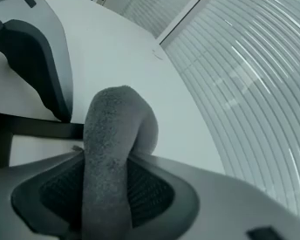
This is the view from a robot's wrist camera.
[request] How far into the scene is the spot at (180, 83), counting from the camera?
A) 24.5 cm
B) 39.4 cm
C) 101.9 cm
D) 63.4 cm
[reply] B
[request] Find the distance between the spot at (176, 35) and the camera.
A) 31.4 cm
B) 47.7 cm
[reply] B
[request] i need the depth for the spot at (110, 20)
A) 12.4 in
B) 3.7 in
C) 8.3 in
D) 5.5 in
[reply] A
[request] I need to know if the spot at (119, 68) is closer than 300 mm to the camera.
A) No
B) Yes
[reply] B
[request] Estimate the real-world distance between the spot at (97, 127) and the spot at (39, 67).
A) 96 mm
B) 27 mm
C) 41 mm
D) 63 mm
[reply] D
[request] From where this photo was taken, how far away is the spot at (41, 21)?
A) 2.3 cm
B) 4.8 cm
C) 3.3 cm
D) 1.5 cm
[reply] B
